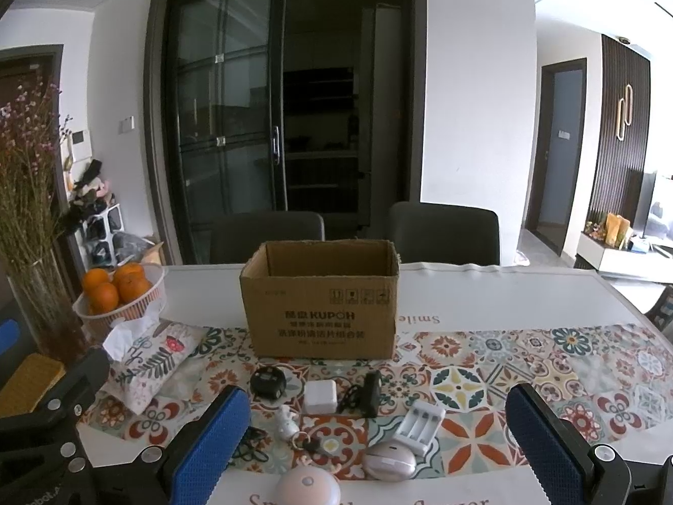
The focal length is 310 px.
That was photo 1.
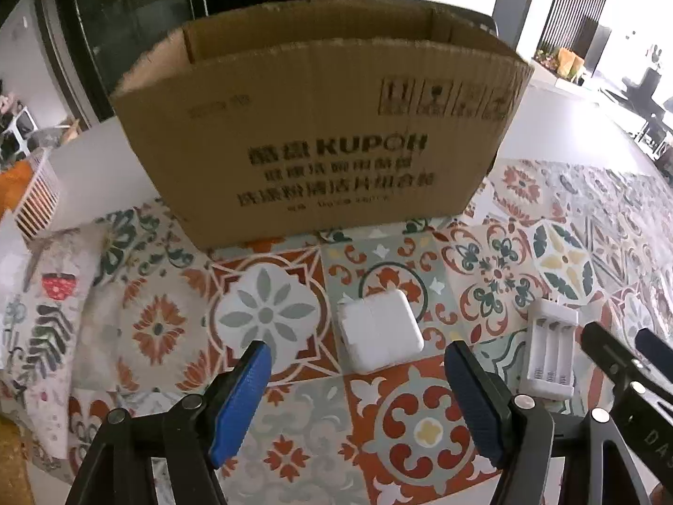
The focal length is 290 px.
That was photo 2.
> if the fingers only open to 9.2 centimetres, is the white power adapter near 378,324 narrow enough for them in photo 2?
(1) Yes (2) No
(1)
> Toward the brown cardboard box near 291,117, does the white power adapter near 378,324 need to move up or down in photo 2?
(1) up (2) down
(1)
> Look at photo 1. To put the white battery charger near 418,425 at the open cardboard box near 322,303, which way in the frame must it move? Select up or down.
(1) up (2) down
(1)
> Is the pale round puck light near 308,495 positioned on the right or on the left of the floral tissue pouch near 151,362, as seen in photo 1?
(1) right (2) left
(1)
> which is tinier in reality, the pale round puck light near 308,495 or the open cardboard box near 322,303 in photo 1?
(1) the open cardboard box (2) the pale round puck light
(2)
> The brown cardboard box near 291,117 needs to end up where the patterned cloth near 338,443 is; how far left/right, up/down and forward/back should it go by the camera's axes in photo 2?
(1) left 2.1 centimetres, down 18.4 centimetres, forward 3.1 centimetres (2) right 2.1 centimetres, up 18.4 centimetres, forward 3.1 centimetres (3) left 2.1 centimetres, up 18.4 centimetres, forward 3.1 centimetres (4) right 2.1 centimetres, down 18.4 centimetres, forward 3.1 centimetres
(4)
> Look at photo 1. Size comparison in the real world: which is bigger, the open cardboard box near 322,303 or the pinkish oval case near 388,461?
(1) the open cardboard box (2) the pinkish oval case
(1)
